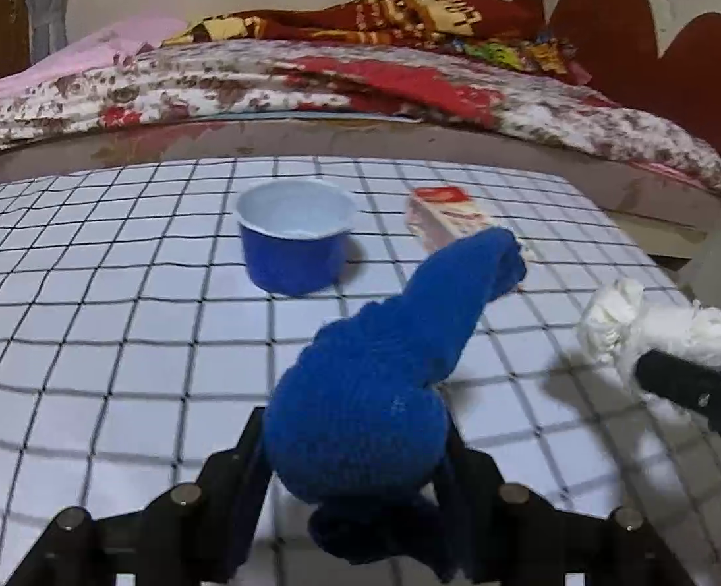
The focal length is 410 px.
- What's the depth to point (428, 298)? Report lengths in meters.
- 0.097 meters
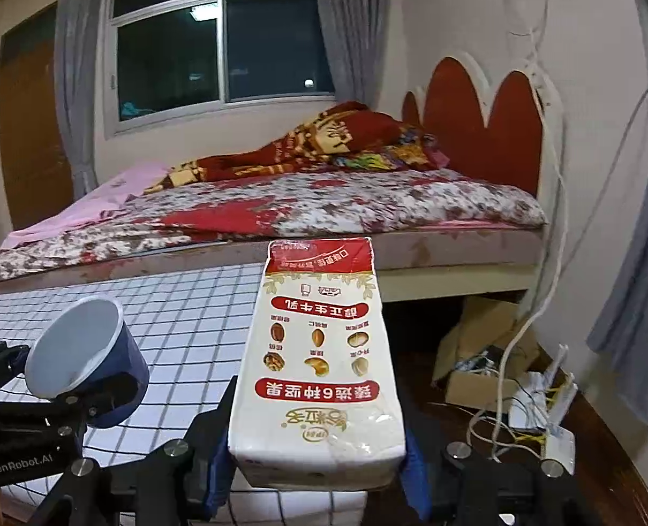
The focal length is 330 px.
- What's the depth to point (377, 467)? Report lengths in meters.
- 0.085 meters
